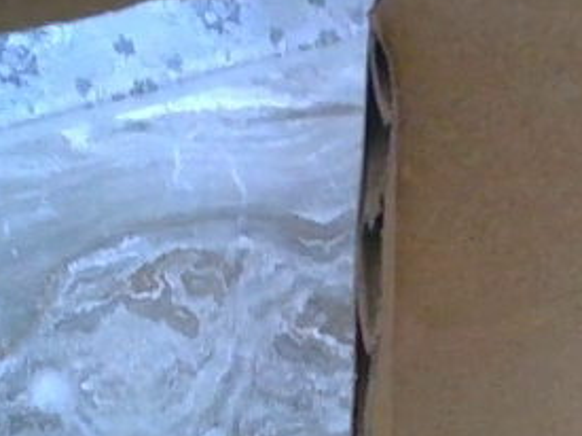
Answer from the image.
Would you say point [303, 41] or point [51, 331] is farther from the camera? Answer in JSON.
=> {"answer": "point [303, 41]"}
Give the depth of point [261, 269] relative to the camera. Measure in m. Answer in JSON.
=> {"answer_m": 0.361}
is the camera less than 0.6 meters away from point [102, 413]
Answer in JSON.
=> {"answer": true}
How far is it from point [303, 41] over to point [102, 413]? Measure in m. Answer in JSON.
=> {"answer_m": 0.266}
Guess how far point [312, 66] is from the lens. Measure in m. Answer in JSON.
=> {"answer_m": 0.471}
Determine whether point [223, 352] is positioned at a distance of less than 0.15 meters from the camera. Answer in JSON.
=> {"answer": false}
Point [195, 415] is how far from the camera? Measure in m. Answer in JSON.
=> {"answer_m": 0.312}
